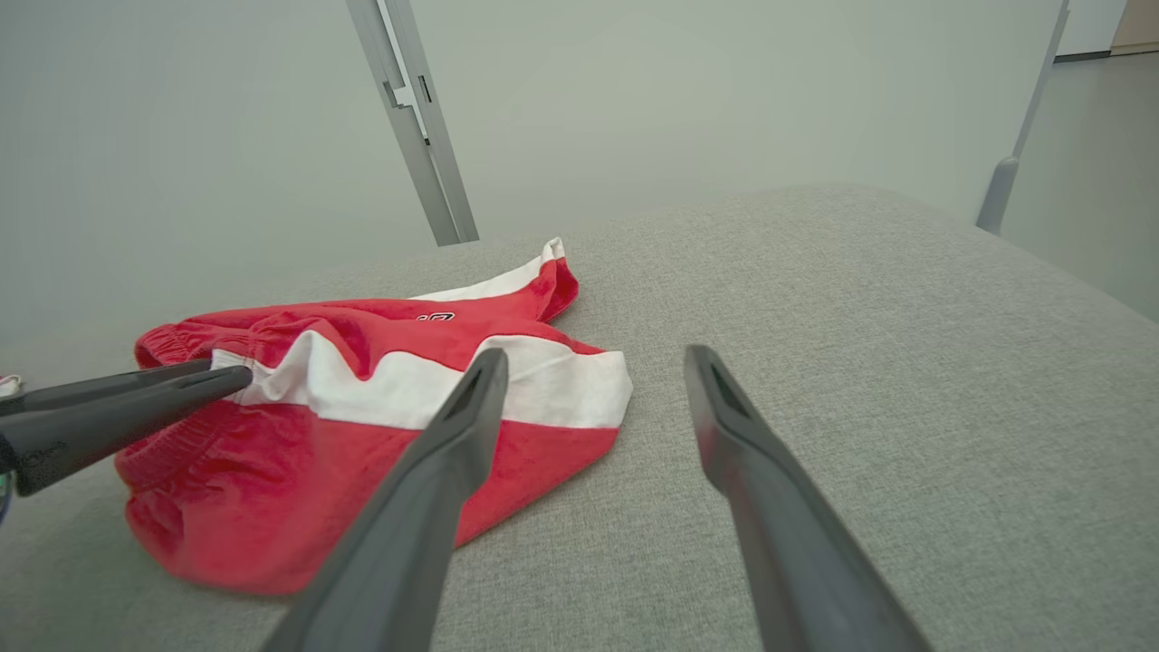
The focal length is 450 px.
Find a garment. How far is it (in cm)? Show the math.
Position in the image: (362, 362)
Endpoints: (123, 480), (628, 372)
Span in the image = √((628 - 123)² + (480 - 372)²) = 516 px
Actual span ≈ 24.2 cm
Distance = focal length · actual span / span in the image = 450 · 24.2 / 516 = 21.1 cm
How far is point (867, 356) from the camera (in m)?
0.242
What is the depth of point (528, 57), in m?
0.620
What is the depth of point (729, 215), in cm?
41.9
